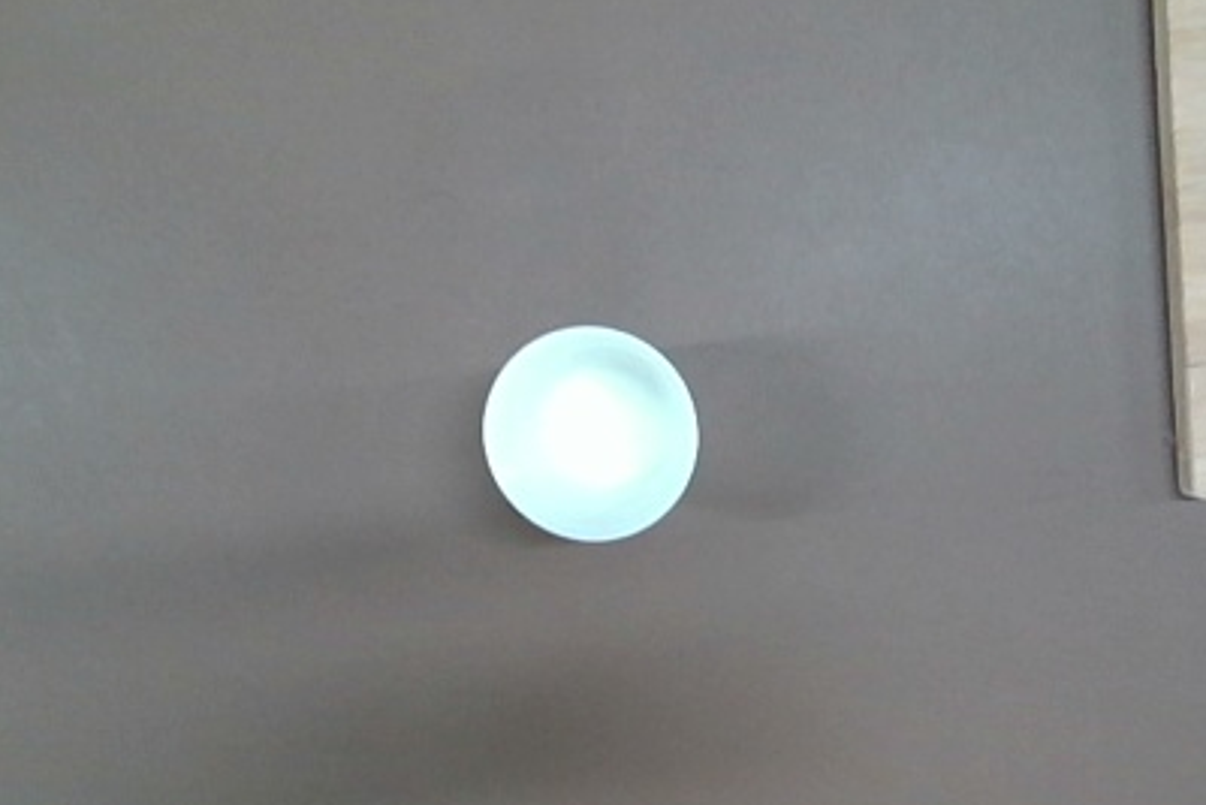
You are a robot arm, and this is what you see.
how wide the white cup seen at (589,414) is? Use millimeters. 76 mm
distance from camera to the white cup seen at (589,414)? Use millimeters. 438 mm
